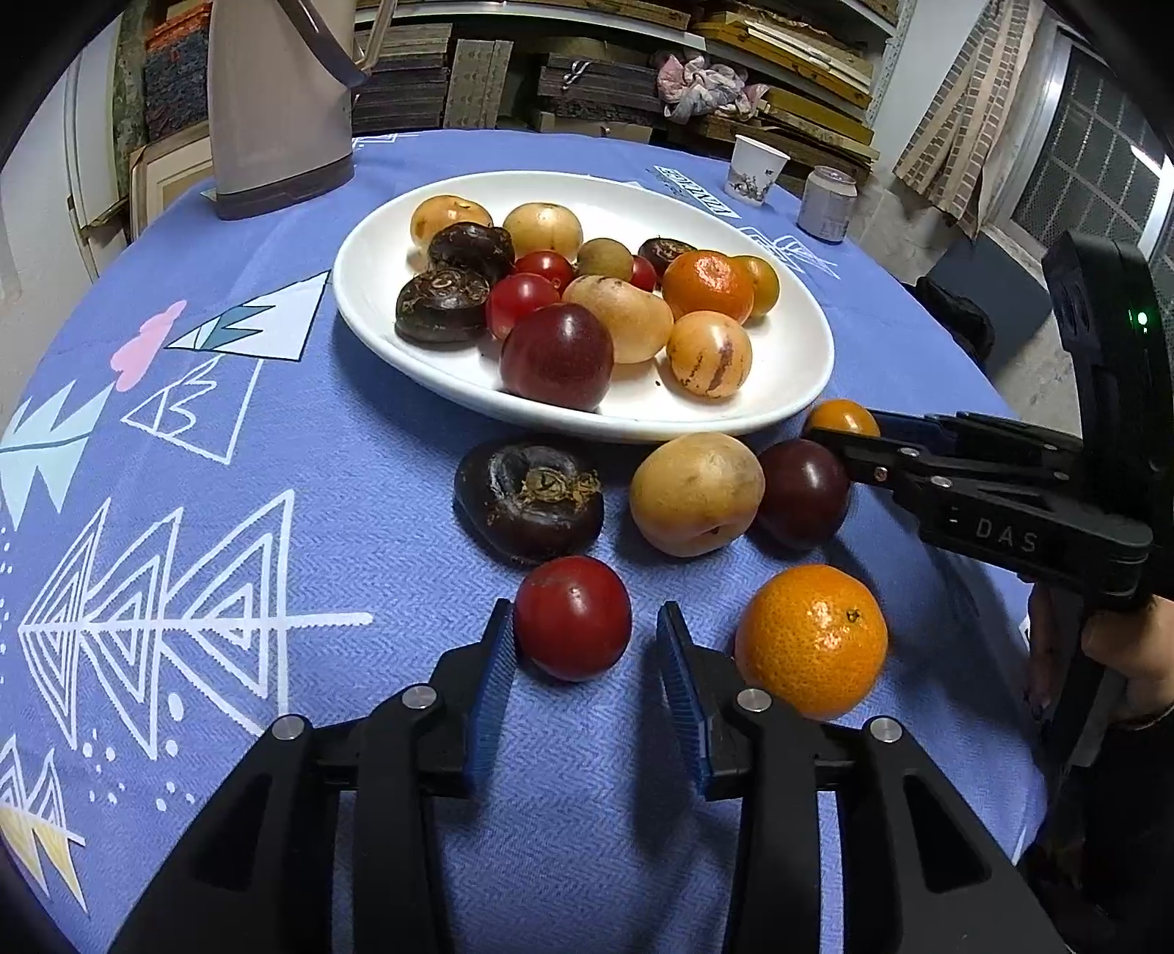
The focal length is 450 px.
Imagine someone sliding the white oval plate near (792, 367) over to the red tomato near (573, 616). Right or left, in the image? Left.
Is the yellow-brown fruit near (695, 492) too broad to fit between fingers with a 3 cm opening? Yes.
Is the width of the red tomato near (573, 616) greater than 6 cm? No.
If the paper cup is the reference, is the black-brown fruit near (529, 501) farther from the camera or closer? Closer.
